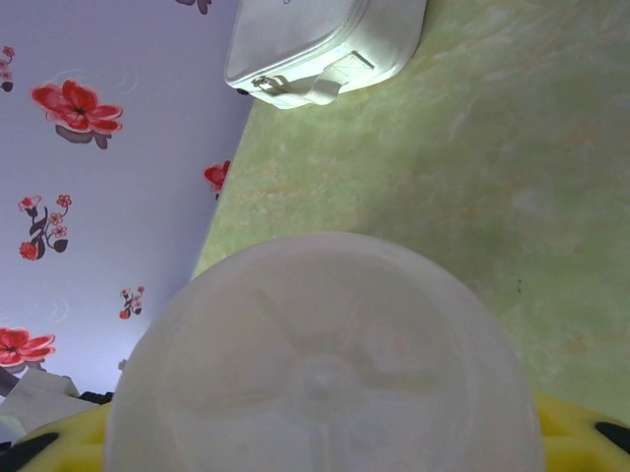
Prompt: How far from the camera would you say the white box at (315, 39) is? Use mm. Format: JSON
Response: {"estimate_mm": 376}

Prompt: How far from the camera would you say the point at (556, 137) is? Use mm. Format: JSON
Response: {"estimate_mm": 281}

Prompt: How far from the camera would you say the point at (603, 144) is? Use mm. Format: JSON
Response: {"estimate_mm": 258}

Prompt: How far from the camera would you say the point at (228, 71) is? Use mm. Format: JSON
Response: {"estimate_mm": 505}

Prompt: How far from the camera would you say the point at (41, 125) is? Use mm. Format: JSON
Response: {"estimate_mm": 550}

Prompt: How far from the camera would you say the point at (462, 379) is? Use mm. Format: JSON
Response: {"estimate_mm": 73}

